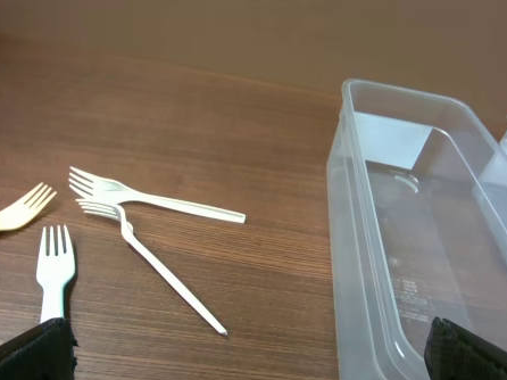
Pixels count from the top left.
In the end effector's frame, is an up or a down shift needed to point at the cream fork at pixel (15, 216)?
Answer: The gripper should go down.
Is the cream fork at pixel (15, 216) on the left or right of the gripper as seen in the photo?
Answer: The cream fork at pixel (15, 216)? left.
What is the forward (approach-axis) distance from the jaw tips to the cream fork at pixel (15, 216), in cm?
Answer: 19.5 cm along the approach axis.
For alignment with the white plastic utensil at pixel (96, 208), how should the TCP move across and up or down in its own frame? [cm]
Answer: Shift 13.7 cm left and 7.3 cm down.
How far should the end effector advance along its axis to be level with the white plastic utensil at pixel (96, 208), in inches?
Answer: 8.6 in forward.
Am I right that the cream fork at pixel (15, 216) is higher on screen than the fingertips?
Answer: Yes.
